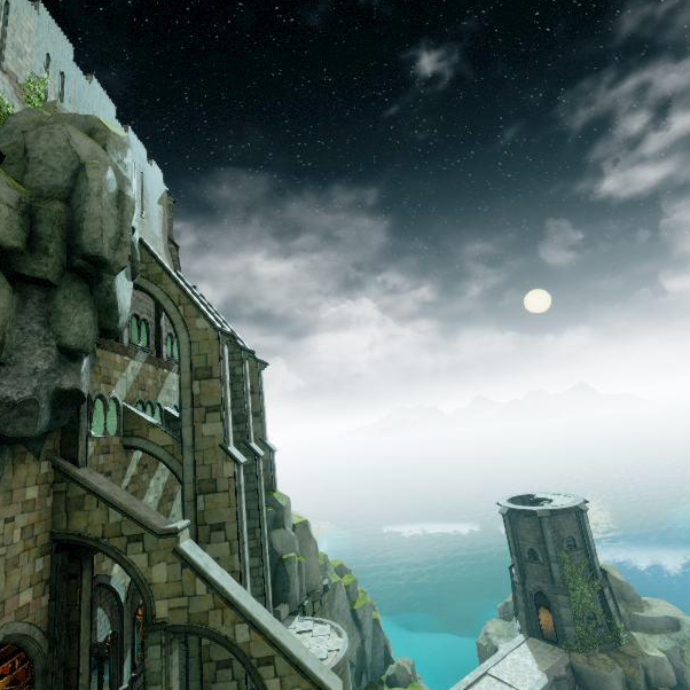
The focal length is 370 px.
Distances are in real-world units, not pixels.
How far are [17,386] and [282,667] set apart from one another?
39.2 feet

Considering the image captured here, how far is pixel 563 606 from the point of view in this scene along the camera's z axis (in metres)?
28.5

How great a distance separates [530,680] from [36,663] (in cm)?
2932

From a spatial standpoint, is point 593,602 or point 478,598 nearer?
point 593,602

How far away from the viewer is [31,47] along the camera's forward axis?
53.5 ft

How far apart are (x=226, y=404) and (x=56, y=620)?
9.41 m

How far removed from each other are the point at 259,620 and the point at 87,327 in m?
11.3

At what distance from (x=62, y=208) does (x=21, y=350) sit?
4.54 meters

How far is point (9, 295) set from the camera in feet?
34.5

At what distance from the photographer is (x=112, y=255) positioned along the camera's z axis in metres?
12.4

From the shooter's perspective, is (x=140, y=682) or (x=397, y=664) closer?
(x=140, y=682)

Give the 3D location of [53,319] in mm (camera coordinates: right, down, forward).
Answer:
(-9301, -815, 11442)

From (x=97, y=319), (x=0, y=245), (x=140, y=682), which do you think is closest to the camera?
(x=0, y=245)

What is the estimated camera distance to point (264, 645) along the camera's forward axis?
1195cm

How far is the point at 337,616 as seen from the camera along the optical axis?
85.2 feet

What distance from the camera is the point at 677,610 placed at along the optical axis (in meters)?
31.3

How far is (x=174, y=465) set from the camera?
56.3ft

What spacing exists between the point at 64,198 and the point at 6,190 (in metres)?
2.07

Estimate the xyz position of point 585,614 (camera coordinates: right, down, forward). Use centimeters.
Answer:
(1812, 2046, 2822)

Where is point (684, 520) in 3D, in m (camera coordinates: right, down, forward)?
(67.10, 34.87, 74.26)

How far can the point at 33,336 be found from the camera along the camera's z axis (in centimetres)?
1099

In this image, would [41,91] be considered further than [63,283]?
Yes

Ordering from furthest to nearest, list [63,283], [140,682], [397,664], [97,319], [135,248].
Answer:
[397,664], [140,682], [135,248], [97,319], [63,283]
